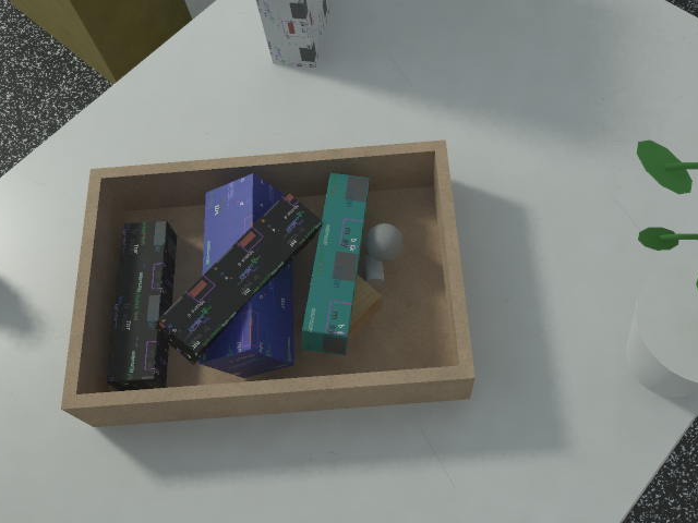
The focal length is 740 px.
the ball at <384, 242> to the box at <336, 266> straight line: 62 millimeters
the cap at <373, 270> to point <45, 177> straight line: 418 millimeters
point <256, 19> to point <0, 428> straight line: 579 millimeters
